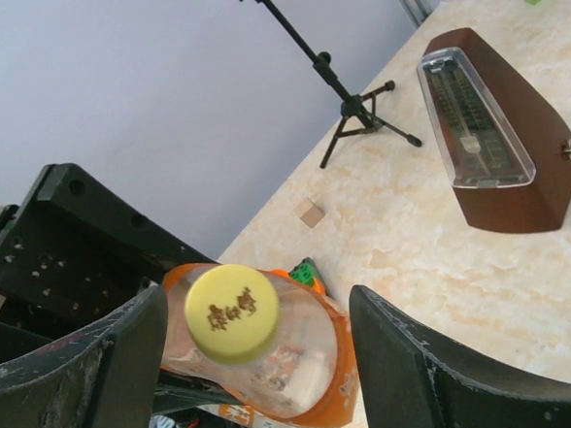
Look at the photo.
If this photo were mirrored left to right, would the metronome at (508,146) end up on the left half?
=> Yes
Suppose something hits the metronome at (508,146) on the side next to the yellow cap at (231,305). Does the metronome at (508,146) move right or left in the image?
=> Right
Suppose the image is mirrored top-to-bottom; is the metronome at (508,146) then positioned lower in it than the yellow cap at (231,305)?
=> Yes
